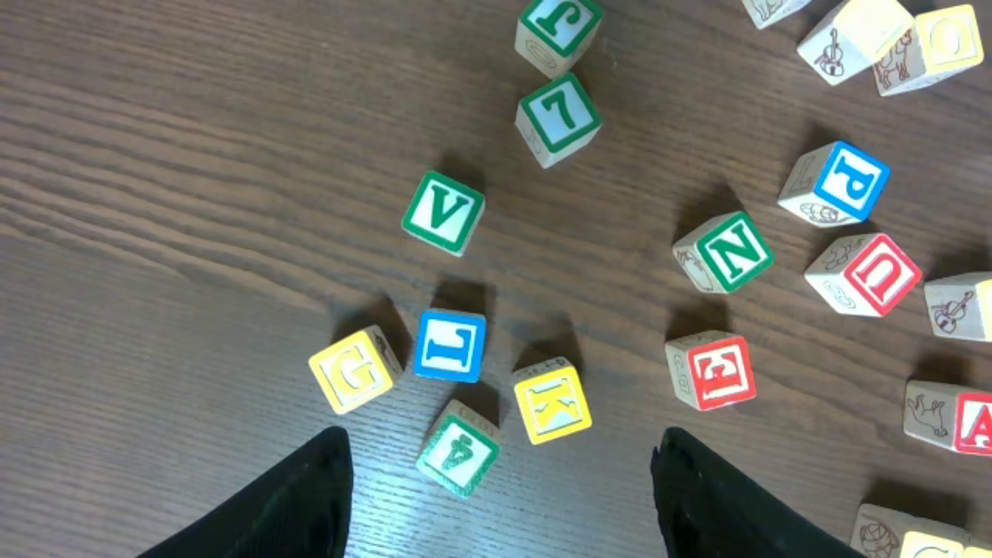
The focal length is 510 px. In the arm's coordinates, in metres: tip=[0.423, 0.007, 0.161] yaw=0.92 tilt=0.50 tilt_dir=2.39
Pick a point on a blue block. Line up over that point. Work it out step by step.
Blue block: pixel (450, 351)
Spot straight below the gripper: (480, 365)
Offset right in the image ~ -0.013 m
Offset up in the image ~ 0.006 m
Image right, in the arm's axes = (cos(yaw), sin(yaw)) = (cos(0.92), sin(0.92)) = (0.606, 0.796)
Image up, in the arm's axes = (-sin(yaw), cos(yaw)) = (-0.796, 0.606)
Move = offset right * image right + offset up * image up = -0.013 * (0.606, 0.796) + 0.006 * (-0.796, 0.606) = (-0.013, -0.007) m
Goal = tip + move = (0.423, 0.007) + (-0.013, -0.007) = (0.410, 0.000) m
Length of the move = sqrt((-0.013)**2 + (-0.007)**2) = 0.015 m
Lined up to begin with (within 0.02 m)? 0.015 < 0.02, so yes
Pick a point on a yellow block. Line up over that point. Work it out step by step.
Yellow block: pixel (549, 392)
Spot straight below the gripper: (480, 365)
Offset right in the image ~ 0.032 m
Offset up in the image ~ -0.013 m
Image right, in the arm's axes = (cos(yaw), sin(yaw)) = (cos(0.92), sin(0.92)) = (0.606, 0.796)
Image up, in the arm's axes = (-sin(yaw), cos(yaw)) = (-0.796, 0.606)
Move = offset right * image right + offset up * image up = 0.032 * (0.606, 0.796) + (-0.013) * (-0.796, 0.606) = (0.030, 0.018) m
Goal = tip + move = (0.423, 0.007) + (0.030, 0.018) = (0.453, 0.025) m
Length of the move = sqrt(0.030**2 + 0.018**2) = 0.035 m
Lined up to begin with (within 0.02 m)? 0.035 >= 0.02, so no
